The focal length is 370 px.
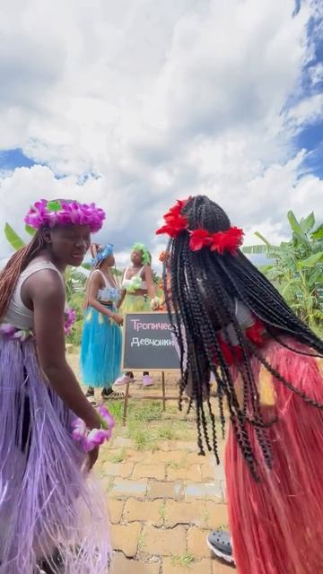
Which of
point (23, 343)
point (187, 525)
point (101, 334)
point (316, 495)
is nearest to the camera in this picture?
point (316, 495)

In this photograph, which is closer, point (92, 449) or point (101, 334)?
point (92, 449)

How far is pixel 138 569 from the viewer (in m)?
1.81

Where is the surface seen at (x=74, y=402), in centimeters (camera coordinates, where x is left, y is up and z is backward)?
(32, -42, -133)

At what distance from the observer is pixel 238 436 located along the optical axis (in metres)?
1.24

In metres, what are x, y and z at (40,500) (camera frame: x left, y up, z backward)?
(0.45, -0.79, -1.35)

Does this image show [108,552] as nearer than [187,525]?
Yes

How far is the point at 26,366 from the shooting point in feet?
4.66

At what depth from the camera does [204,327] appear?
4.18 feet

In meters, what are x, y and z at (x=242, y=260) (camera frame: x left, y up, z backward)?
(-0.31, 0.10, -1.39)

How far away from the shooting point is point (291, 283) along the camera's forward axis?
30.0ft

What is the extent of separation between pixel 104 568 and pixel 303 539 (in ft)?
2.75

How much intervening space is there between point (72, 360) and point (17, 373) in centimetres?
598

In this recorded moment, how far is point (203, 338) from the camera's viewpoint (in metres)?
1.27

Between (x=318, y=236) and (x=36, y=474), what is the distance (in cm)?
904

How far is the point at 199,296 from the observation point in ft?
4.29

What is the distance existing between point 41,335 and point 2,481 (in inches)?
22.1

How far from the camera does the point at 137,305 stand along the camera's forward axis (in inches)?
195

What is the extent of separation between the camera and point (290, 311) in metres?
1.37

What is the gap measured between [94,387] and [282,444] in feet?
12.1

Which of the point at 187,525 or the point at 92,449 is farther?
the point at 187,525

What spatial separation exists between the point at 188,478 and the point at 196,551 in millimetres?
698

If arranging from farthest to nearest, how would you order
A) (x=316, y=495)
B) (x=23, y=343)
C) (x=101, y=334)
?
(x=101, y=334) > (x=23, y=343) > (x=316, y=495)
